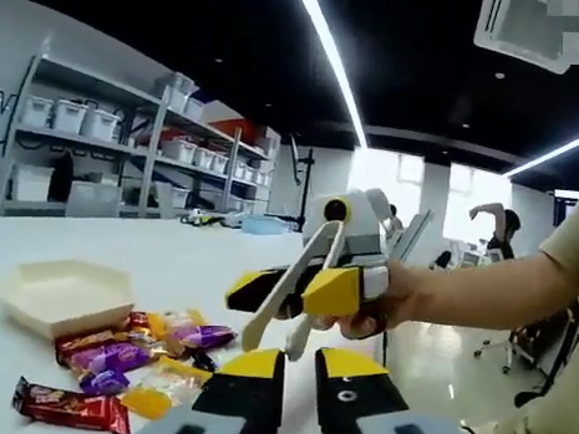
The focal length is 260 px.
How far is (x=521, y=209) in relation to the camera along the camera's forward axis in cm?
389.0

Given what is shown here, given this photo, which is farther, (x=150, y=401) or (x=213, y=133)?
(x=213, y=133)

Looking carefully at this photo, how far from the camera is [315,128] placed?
5.245 m

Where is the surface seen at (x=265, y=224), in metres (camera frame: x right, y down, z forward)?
(-0.134, 0.041, 1.485)

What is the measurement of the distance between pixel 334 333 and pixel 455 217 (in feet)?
17.196

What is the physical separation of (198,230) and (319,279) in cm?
113.6

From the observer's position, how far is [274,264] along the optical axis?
74.2cm

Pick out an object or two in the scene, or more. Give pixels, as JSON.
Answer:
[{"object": "red wrapped bar", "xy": [71, 407]}]

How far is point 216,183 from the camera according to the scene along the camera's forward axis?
12.528ft

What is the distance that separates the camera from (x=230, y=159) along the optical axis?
366.8 cm

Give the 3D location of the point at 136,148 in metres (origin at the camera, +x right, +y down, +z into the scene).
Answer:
(-1.476, -0.680, 2.176)

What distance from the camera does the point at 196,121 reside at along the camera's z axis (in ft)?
9.526

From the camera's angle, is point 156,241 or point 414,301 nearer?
point 414,301

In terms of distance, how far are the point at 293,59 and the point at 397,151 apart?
10.286ft

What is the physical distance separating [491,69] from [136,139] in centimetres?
406.8

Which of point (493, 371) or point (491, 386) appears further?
point (493, 371)

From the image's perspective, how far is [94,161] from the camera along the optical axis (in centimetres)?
218.3

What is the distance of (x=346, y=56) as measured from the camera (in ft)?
9.031
